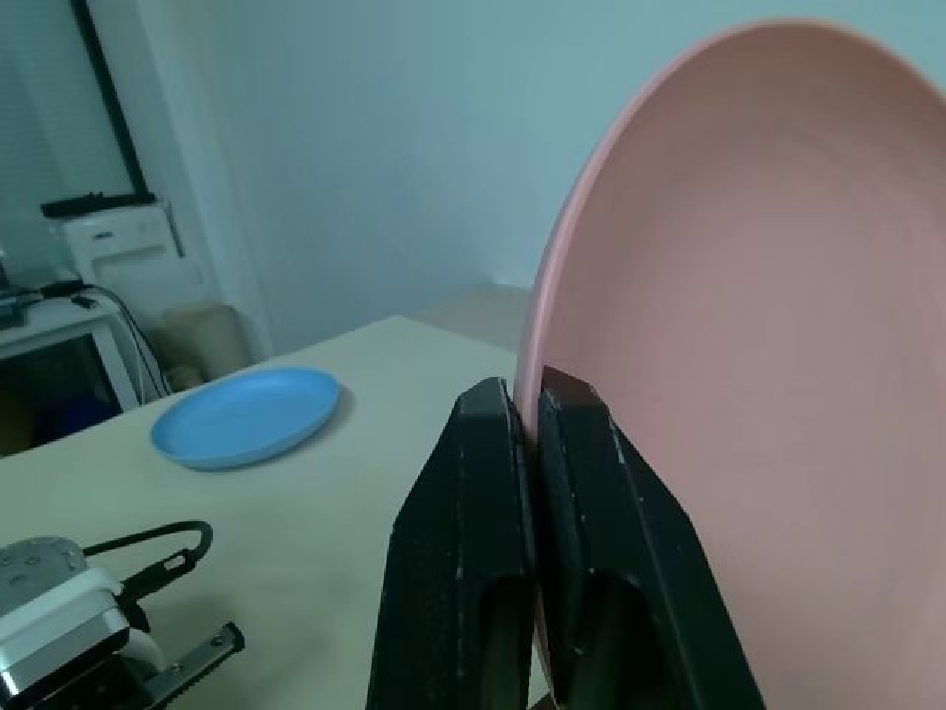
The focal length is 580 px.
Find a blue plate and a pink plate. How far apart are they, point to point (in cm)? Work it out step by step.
Blue plate: pixel (192, 435), depth ≈ 63.2 cm
Pink plate: pixel (741, 281), depth ≈ 13.7 cm
Difference across the image ≈ 37.8 cm
Depth difference = 63.2 - 13.7 = 49.5 cm
Straight-line distance = √(difference across the image² + depth difference²) = √(37.8² + 49.5²) = 62.3 cm
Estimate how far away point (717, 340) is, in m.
0.133
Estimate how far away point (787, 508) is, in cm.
13.6
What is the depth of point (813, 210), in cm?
14.6
